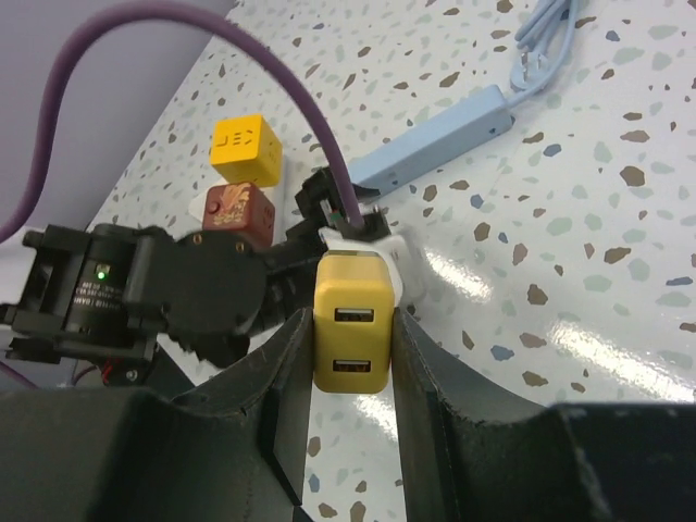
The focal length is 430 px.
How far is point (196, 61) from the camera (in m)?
0.768
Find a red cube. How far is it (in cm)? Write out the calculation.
Pixel: (237, 207)
Edges: (206, 207), (273, 219)
Span in the image = √((273 − 206)² + (219 − 207)²) = 68 px
Actual span ≈ 7.1 cm
Distance from the camera = focal length × actual span ÷ span in the image = 430 × 7.1 ÷ 68 = 44.9 cm
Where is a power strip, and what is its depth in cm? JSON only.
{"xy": [480, 119], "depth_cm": 39.3}
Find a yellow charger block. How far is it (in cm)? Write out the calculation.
Pixel: (247, 149)
Edges: (211, 150), (282, 150)
Span in the image = 282 − 211 = 71 px
Actual span ≈ 8.0 cm
Distance from the camera = focal length × actual span ÷ span in the image = 430 × 8.0 ÷ 71 = 48.5 cm
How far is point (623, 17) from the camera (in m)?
0.401
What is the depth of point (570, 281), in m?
0.351
